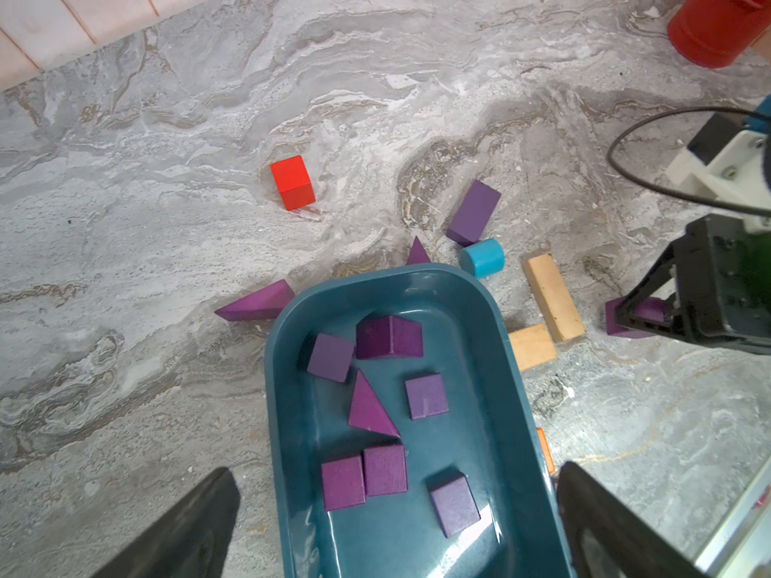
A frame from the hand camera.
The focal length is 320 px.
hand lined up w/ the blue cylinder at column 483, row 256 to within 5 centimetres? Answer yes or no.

No

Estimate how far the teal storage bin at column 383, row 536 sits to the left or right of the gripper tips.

Left by 1.0 centimetres

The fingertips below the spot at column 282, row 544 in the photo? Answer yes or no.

No

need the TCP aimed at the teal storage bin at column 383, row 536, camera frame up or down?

Down

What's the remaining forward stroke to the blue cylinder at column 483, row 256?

19.9 centimetres

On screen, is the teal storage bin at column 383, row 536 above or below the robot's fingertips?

Below

